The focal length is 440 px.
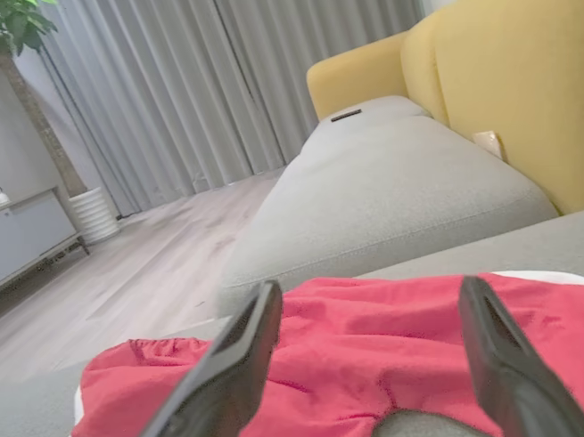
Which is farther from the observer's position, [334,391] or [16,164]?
[16,164]

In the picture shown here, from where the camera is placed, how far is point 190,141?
13.212 feet

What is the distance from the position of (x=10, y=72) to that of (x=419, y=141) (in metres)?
3.343

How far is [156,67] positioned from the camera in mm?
3869

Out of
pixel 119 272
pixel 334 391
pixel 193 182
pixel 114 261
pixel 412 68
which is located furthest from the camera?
pixel 193 182

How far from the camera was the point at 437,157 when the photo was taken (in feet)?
2.887

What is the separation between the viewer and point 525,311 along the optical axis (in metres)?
0.262

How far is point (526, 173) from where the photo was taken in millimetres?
754

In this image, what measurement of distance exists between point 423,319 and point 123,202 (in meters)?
4.313

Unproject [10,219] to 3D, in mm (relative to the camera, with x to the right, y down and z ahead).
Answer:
(-1546, 15, 2699)

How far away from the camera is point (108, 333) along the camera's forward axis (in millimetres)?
1682

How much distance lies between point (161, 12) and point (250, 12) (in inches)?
27.15

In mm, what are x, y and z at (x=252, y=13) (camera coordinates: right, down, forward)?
(-285, -1585, 3645)

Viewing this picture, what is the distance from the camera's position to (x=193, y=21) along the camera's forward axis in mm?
3726

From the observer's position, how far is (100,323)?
1808 millimetres

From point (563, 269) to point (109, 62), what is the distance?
13.640ft

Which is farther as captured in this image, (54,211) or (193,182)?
(193,182)

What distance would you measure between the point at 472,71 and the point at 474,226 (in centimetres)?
56.6

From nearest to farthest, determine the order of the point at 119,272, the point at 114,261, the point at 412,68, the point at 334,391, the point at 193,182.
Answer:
1. the point at 334,391
2. the point at 412,68
3. the point at 119,272
4. the point at 114,261
5. the point at 193,182

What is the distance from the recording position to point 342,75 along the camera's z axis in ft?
9.339

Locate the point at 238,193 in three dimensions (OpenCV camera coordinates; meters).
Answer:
(-0.386, -0.180, 3.434)

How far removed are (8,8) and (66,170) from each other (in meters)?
1.068

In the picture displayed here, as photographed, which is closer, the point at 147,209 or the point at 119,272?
the point at 119,272
